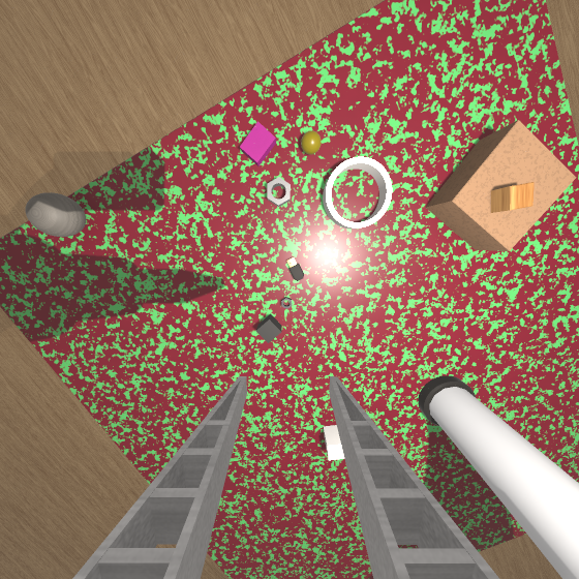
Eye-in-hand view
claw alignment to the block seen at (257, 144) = left: 0.041 m, up: 0.186 m
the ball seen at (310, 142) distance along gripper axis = 0.240 m
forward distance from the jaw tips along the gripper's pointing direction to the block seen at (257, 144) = 0.249 m
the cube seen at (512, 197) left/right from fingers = right: 0.254 m
